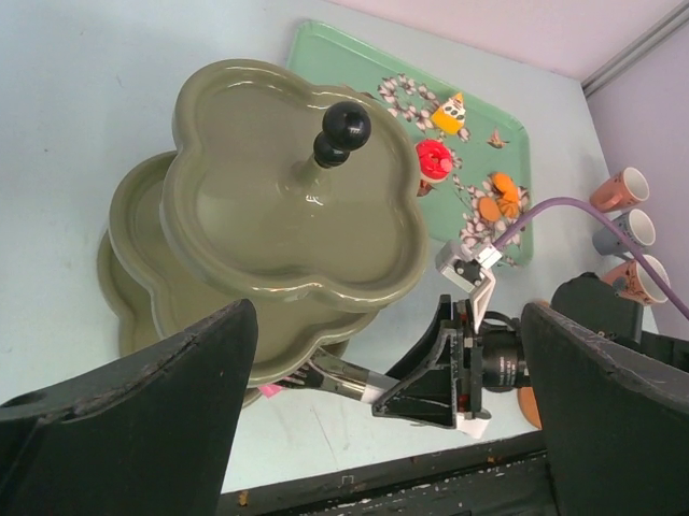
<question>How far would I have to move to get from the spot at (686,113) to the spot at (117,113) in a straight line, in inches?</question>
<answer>Straight line: 37.8 in.</answer>
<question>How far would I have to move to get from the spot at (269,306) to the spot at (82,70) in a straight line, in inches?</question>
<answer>Straight line: 15.3 in.</answer>
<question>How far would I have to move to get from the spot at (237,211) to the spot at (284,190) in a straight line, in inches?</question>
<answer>Straight line: 1.5 in.</answer>
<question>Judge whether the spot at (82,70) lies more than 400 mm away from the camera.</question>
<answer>yes</answer>
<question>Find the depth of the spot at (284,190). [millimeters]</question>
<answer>Its depth is about 317 mm.</answer>
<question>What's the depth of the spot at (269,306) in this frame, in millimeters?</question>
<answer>Somewhere near 405 mm.</answer>
